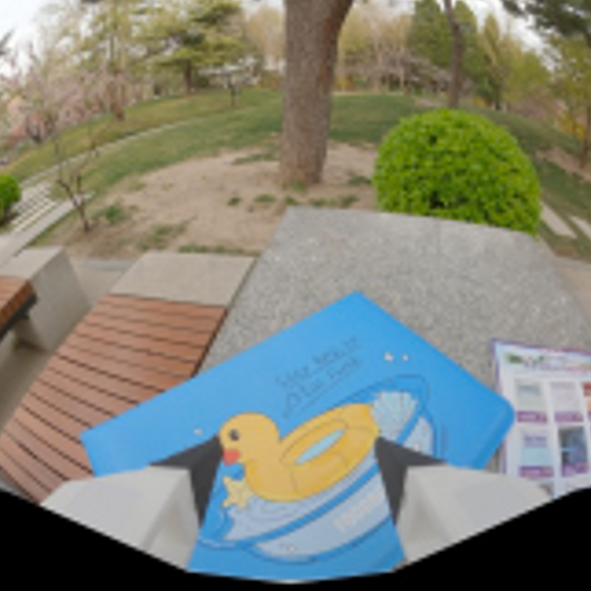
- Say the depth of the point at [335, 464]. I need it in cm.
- 21.7 cm from the camera.
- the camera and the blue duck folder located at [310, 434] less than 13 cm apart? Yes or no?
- No.
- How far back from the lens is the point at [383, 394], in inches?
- The depth is 10.5 in.
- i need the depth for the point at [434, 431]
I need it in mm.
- Approximately 234 mm.
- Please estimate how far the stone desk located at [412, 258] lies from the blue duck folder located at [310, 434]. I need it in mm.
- About 370 mm.
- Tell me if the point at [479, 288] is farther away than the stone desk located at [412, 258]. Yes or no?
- No.
